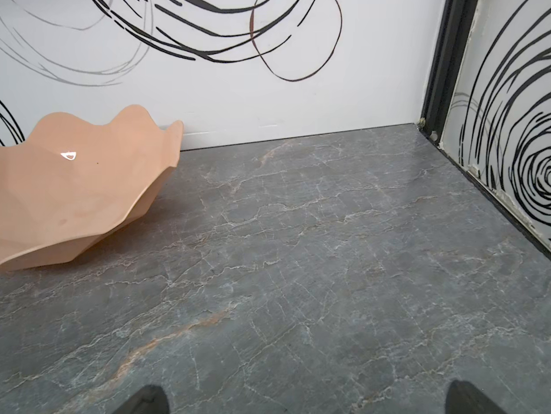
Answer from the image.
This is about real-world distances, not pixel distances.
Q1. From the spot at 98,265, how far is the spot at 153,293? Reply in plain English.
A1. As the crow flies, the spot at 98,265 to the spot at 153,293 is 7cm.

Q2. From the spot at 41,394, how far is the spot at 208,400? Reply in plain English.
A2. As the crow flies, the spot at 41,394 to the spot at 208,400 is 11cm.

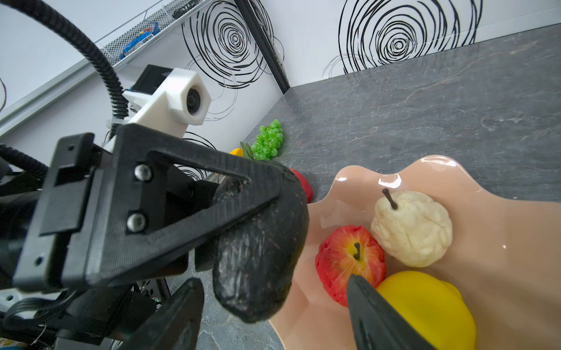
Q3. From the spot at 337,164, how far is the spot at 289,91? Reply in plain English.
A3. As the crow flies, the spot at 337,164 to the spot at 289,91 is 49cm.

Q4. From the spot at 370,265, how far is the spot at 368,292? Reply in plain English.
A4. As the crow flies, the spot at 370,265 to the spot at 368,292 is 11cm.

